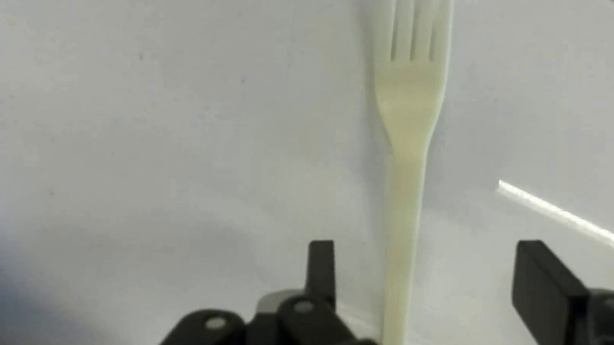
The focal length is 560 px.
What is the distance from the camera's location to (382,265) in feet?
0.689

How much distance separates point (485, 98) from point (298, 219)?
79mm

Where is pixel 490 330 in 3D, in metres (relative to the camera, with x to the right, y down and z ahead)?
(0.072, 0.062, 0.215)

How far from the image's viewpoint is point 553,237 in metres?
0.204

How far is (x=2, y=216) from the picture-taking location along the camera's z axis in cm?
21.1

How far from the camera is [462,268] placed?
209 millimetres

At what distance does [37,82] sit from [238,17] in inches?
2.89

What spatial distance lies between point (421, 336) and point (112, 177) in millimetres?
132

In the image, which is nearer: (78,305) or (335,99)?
(335,99)

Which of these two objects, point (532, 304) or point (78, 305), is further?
point (78, 305)

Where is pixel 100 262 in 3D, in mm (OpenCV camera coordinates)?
(-78, 34, 215)

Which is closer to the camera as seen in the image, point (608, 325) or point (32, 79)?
point (608, 325)

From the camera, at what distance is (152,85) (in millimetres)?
197

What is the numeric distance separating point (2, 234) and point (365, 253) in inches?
5.35

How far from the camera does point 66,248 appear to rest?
214mm

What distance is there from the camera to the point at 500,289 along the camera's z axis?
0.210 metres

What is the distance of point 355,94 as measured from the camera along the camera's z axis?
0.194 meters

